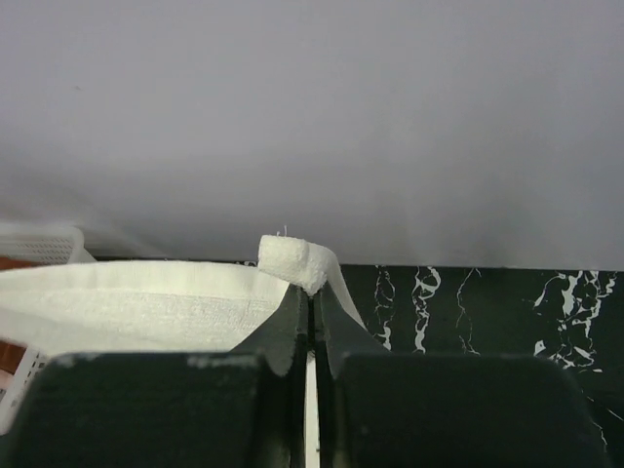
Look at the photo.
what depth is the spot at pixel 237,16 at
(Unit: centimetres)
18.2

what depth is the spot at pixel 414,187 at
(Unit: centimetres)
28.7

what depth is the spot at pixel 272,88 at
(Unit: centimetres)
22.1

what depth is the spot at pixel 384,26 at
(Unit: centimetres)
17.4

